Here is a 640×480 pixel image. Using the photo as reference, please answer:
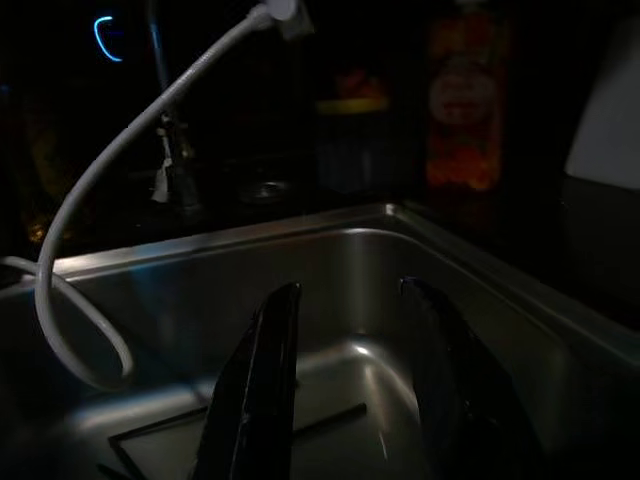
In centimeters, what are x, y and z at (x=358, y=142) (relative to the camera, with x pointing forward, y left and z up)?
(53.8, -5.2, 11.8)

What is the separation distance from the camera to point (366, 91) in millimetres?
516

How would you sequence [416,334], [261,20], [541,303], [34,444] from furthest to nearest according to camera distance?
1. [34,444]
2. [261,20]
3. [541,303]
4. [416,334]

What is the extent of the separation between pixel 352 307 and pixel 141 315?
272 millimetres

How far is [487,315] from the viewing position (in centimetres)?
35.7

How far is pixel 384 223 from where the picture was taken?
0.52 m

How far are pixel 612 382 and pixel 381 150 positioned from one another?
382 millimetres

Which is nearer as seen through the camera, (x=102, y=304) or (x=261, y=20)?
(x=261, y=20)

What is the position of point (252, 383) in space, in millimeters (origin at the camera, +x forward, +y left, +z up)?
(69, 12, -27)

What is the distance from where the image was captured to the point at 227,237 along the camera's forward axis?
0.50m

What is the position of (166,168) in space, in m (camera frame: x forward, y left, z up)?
(0.478, 0.184, 0.073)

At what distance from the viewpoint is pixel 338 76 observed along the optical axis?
52.8 centimetres

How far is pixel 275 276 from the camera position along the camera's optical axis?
1.684 feet

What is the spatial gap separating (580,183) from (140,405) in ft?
2.06

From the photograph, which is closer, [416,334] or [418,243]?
[416,334]

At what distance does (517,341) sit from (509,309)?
26mm

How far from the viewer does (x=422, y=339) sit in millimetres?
88

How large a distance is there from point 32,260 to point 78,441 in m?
0.22

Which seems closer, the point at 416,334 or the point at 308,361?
the point at 416,334

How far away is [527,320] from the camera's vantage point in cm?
31.5

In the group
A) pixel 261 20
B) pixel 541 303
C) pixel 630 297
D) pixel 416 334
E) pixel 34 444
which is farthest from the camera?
pixel 34 444

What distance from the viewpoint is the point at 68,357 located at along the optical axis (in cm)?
31.7

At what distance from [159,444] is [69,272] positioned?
0.22 meters
